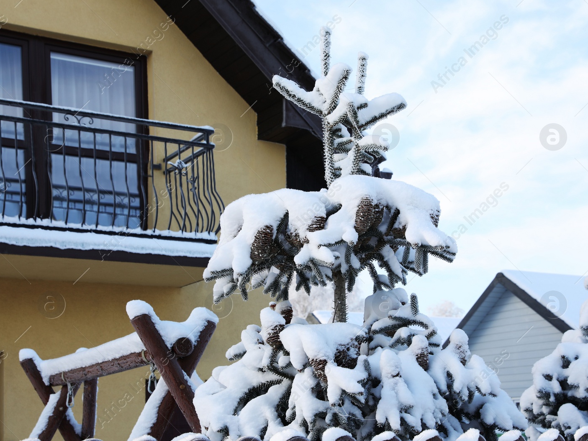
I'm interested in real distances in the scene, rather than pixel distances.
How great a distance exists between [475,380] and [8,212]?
20.1ft

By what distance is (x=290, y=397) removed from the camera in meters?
2.40

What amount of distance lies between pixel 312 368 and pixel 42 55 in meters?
6.74

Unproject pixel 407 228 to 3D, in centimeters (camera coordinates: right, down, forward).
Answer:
(41, 3, 241)

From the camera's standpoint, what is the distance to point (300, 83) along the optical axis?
831 centimetres

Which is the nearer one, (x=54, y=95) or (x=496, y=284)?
(x=54, y=95)

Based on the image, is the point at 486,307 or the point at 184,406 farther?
the point at 486,307

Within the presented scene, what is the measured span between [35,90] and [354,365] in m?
6.51

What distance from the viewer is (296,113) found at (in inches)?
319

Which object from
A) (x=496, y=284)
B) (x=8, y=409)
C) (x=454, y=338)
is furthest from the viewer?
(x=496, y=284)

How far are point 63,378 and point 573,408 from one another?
3493mm

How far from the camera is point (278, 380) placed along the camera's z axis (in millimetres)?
2584

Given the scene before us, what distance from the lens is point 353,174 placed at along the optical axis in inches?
107

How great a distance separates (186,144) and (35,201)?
5.55 ft

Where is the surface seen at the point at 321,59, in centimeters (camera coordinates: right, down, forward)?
(12, -72, 302)

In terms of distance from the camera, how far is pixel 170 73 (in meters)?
8.41

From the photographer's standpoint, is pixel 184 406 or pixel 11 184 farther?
pixel 11 184

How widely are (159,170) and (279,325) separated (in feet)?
19.3

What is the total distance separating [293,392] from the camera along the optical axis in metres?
2.36

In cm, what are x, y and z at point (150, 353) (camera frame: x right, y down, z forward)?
(-83, 77, 393)

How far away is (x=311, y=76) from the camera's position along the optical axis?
822cm

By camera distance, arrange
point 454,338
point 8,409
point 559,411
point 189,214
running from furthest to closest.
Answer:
point 189,214, point 8,409, point 559,411, point 454,338

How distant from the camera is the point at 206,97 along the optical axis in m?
8.58
